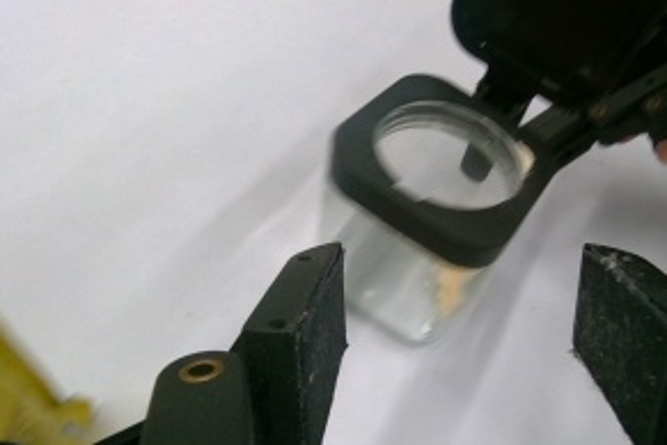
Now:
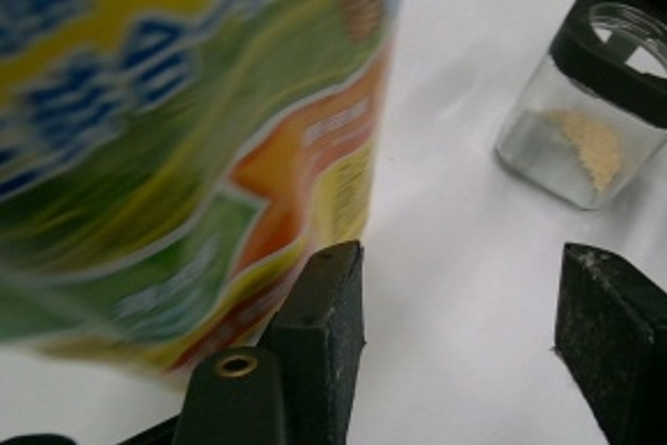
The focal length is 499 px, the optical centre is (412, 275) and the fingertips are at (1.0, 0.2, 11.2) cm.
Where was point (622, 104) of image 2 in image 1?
[412, 236]
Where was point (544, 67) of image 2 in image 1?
[330, 189]
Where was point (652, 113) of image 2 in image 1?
[453, 249]
